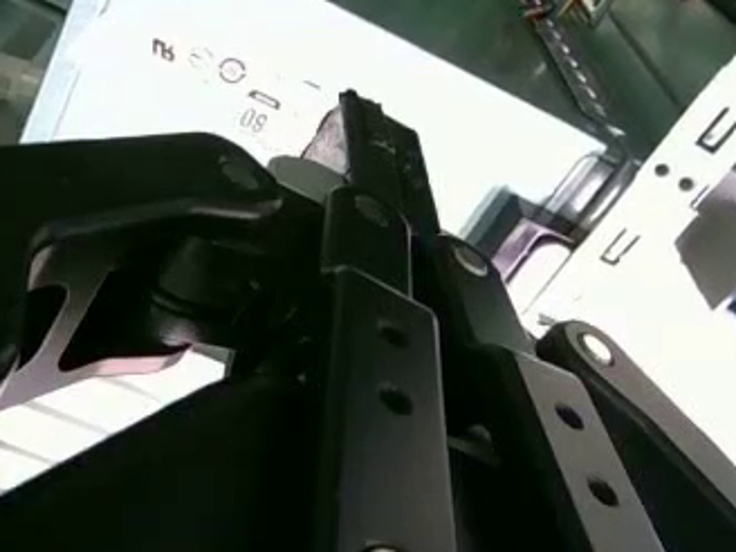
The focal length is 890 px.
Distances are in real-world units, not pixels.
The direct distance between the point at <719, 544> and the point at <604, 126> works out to 157 mm.
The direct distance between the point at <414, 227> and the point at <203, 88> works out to 107 mm.
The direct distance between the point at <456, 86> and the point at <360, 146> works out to 83 mm.
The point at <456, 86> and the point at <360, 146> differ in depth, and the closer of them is the point at <360, 146>.
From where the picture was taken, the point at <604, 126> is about 235 mm away.
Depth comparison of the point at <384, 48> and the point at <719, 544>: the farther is the point at <384, 48>.
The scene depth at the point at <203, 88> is 213 mm.
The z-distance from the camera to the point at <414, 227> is 125 mm.
